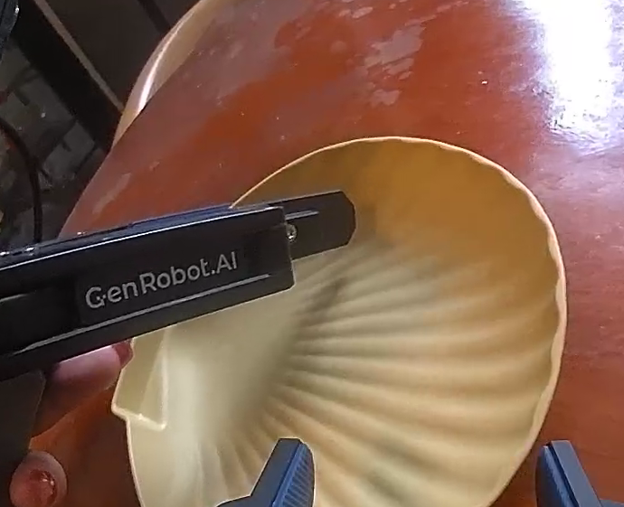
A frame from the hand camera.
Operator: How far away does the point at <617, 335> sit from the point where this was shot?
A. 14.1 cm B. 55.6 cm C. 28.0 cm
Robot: A. 14.1 cm
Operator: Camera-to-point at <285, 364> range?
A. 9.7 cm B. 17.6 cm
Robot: B. 17.6 cm
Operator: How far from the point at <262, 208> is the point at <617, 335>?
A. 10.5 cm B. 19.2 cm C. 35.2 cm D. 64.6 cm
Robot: A. 10.5 cm
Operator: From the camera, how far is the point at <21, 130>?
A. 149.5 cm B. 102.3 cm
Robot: A. 149.5 cm
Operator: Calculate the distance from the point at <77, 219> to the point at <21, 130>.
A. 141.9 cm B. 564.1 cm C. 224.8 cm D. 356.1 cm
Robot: A. 141.9 cm
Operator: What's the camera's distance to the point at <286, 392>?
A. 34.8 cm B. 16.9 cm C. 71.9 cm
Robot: B. 16.9 cm
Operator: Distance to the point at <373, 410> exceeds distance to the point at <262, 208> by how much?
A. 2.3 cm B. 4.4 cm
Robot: A. 2.3 cm
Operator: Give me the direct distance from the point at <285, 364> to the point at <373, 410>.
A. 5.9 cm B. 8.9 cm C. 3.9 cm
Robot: C. 3.9 cm
